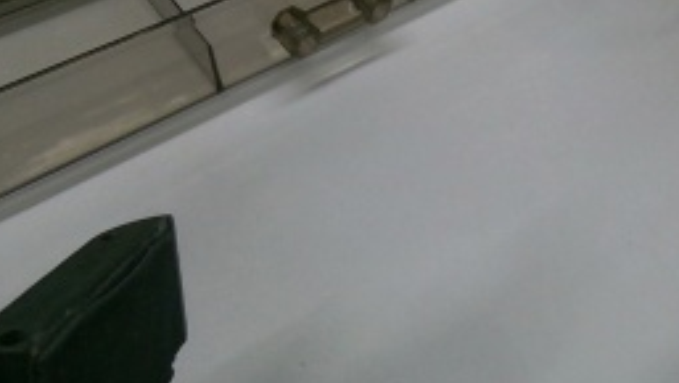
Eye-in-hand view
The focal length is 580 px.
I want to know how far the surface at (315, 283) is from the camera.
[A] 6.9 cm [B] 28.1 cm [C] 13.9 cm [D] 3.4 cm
C
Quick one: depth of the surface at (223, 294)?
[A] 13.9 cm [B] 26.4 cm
A
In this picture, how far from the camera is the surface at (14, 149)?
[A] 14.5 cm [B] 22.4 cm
A
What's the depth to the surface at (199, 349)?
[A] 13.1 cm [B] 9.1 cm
A
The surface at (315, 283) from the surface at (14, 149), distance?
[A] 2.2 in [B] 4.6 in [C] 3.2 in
C
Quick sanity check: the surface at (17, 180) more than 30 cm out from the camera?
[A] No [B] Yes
A
